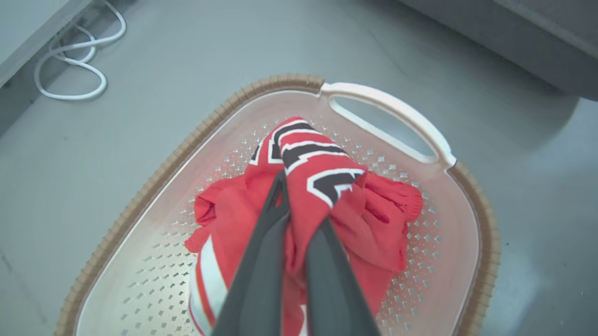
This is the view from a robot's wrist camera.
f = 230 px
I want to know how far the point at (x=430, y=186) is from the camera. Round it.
18 centimeters
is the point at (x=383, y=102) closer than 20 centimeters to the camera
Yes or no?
Yes
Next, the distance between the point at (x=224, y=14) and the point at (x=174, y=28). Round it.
9 centimeters
